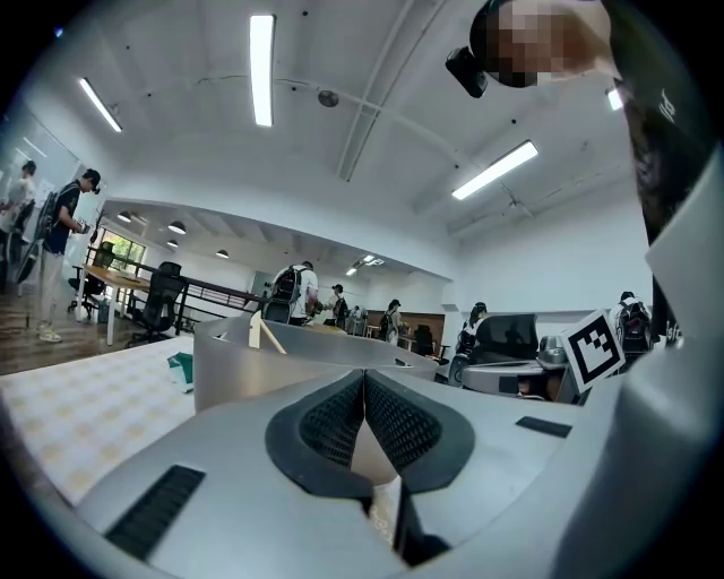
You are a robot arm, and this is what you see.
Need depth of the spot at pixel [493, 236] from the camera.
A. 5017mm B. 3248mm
B
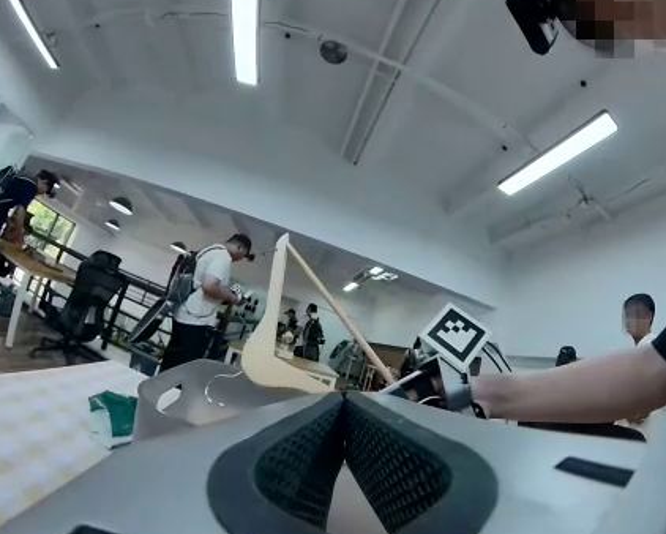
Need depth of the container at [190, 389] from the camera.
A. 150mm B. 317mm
B
